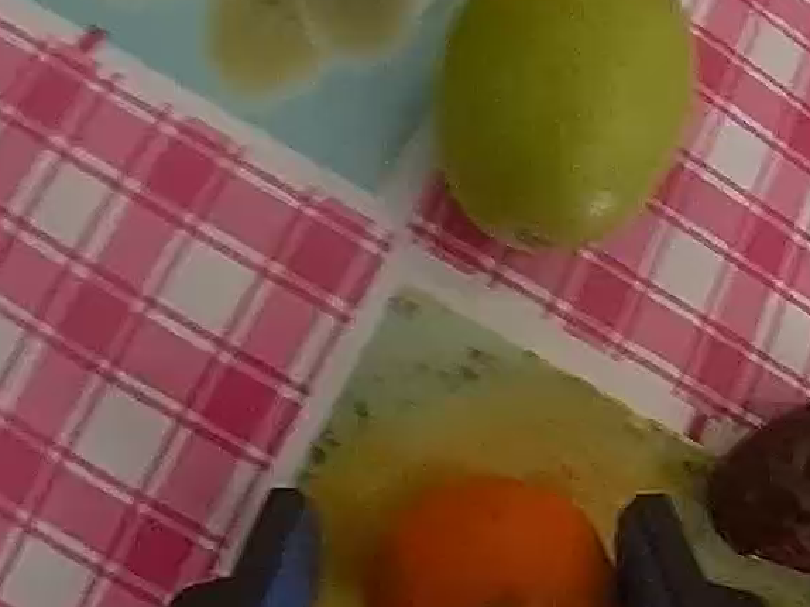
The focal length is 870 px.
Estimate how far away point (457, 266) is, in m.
0.139
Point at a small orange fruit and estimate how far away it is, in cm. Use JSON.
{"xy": [487, 580], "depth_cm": 10.4}
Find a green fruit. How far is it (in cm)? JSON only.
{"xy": [566, 82], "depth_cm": 11.3}
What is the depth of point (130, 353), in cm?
12.3
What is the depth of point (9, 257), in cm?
12.1
